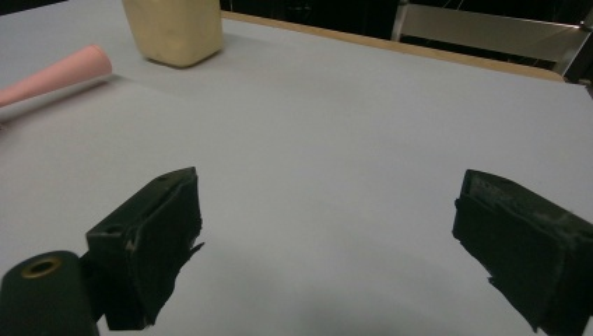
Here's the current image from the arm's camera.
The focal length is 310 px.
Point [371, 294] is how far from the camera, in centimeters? 15.4 cm.
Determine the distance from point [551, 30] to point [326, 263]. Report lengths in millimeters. 1628 mm.
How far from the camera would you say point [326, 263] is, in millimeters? 166 mm.
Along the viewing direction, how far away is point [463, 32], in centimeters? 142.7 cm.
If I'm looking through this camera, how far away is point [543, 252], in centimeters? 6.2 cm.
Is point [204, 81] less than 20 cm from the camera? Nope.
